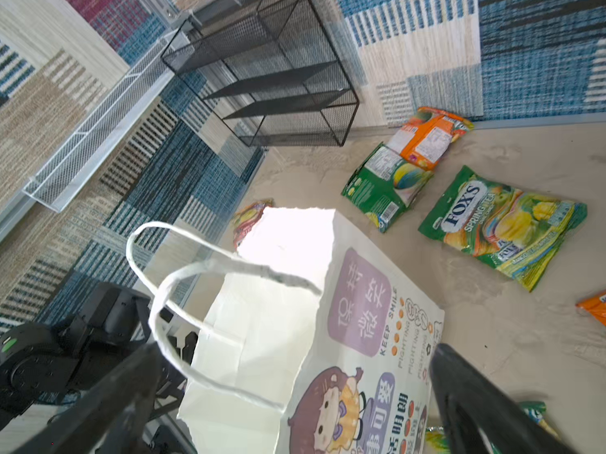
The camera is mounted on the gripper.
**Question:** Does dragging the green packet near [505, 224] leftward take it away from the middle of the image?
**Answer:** no

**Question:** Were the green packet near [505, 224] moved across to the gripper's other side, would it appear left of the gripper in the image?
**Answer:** yes

